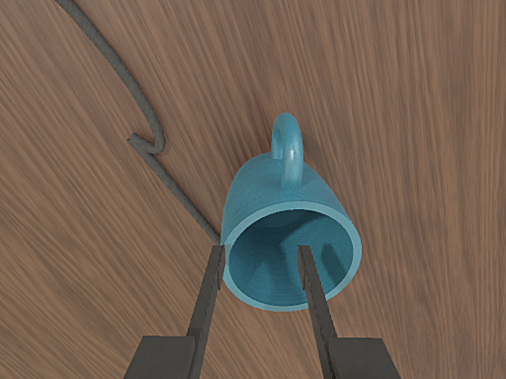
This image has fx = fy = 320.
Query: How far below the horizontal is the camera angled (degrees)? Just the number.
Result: 61
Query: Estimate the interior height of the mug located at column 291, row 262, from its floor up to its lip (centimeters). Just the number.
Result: 7.1
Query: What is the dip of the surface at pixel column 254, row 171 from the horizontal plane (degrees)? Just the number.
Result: 84
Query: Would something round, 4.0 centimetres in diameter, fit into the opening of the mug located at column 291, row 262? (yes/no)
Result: yes
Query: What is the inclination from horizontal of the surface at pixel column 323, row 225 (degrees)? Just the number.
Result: 85
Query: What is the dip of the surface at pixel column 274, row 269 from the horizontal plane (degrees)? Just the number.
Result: 88
